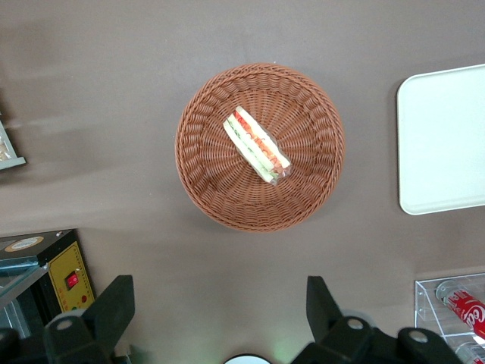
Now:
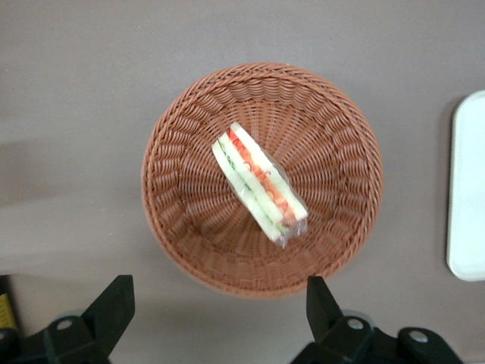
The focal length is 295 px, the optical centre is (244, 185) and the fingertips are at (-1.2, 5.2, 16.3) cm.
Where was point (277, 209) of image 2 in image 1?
[270, 162]
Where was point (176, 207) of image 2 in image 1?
[199, 170]
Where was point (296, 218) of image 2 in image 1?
[282, 167]
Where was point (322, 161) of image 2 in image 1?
[302, 131]
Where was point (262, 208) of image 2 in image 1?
[260, 162]
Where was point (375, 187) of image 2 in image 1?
[339, 147]
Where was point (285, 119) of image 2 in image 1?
[274, 102]
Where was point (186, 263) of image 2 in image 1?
[209, 209]
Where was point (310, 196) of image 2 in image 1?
[295, 158]
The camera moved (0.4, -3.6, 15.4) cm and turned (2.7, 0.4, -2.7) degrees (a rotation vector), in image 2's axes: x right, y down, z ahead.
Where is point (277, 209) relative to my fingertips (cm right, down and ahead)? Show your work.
In image 1: (270, 162)
Lens distortion: small
Corrected for the turn = (270, 162) rotated by (-2.7, -0.4, 2.7) degrees = (269, 177)
Disparity in y = 177 − 209 = -32 px
Pixels from centre = 177 − 185 = -8 px
Depth = (focal length × move down − pixels from centre × move ahead) ÷ disparity = (295 × (-3.6) − (-8) × 15.4) ÷ (-32) = (-1062 − (-123.2)) ÷ (-32) = -938.8 ÷ (-32) = 29.3 cm
Right of the camera = (x − centre x) × depth ÷ focal length = (277 − 244) × 29.3 ÷ 295 = 3.3 cm
Down from the camera = (y − centre y) × depth ÷ focal length = (209 − 185) × 29.3 ÷ 295 = 2.4 cm
From the fingertips = (right, down, depth) − fingertips = (3.3, 2.4, 29.3) − (-1.2, 5.2, 16.3) = (4.5, -2.8, 13.0) cm
Between the fingers? no
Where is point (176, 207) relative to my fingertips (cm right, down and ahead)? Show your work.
In image 1: (199, 170)
Lens distortion: small
Corrected for the turn = (199, 170) rotated by (-2.7, -0.4, 2.7) degrees = (197, 182)
Disparity in y = 182 − 207 = -25 px
Pixels from centre = 182 − 185 = -3 px
Depth = (focal length × move down − pixels from centre × move ahead) ÷ disparity = (295 × (-3.6) − (-3) × 15.4) ÷ (-25) = (-1062 − (-46.2)) ÷ (-25) = -1015.8 ÷ (-25) = 40.6 cm
Right of the camera = (x − centre x) × depth ÷ focal length = (176 − 244) × 40.6 ÷ 295 = -9.4 cm
Down from the camera = (y − centre y) × depth ÷ focal length = (207 − 185) × 40.6 ÷ 295 = 3.0 cm
From the fingertips = (right, down, depth) − fingertips = (-9.4, 3.0, 40.6) − (-1.2, 5.2, 16.3) = (-8.2, -2.2, 24.3) cm
Between the fingers? no
